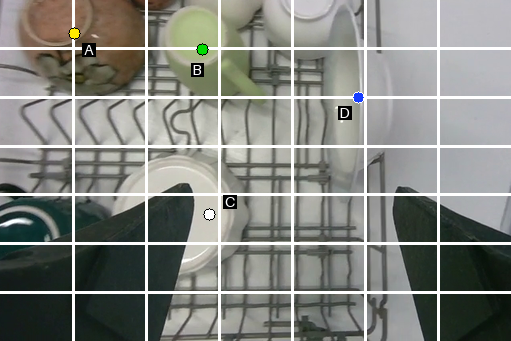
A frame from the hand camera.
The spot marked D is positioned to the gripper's right.
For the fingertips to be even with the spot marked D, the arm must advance 11.0 cm.
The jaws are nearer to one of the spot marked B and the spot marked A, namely the spot marked B.
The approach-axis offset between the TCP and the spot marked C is 8.9 cm.
